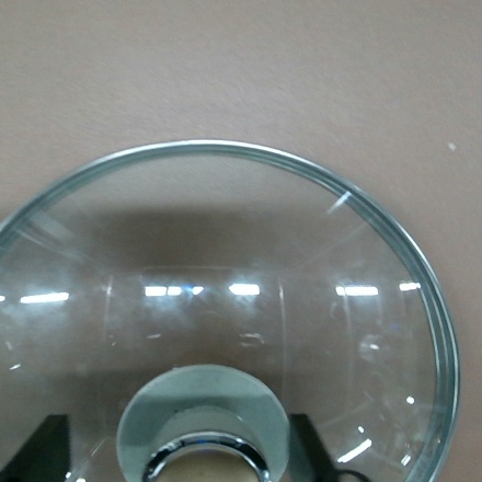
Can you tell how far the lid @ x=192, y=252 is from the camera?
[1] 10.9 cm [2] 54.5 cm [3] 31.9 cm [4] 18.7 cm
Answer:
[4] 18.7 cm
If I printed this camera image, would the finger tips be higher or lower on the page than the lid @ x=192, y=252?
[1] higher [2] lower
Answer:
[2] lower
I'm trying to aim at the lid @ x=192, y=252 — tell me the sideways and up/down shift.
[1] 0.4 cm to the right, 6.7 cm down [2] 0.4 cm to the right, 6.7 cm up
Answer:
[2] 0.4 cm to the right, 6.7 cm up
